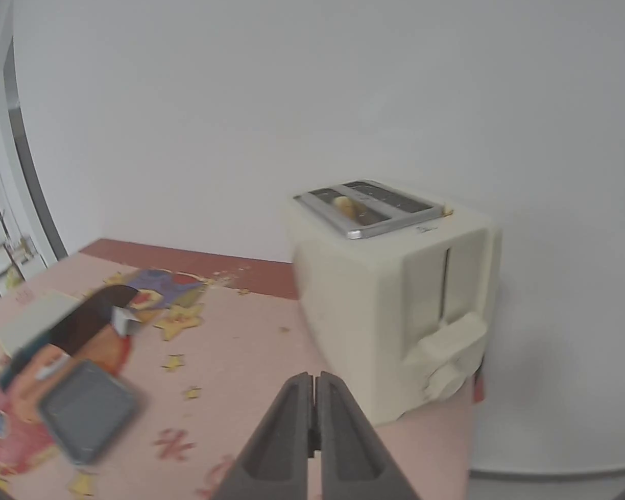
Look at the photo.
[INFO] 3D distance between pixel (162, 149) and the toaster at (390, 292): 22.0 in.
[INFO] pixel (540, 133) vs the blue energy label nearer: No blue energy label visible.
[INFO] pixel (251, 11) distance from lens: 11.4 in.
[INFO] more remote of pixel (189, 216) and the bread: Pixel (189, 216).
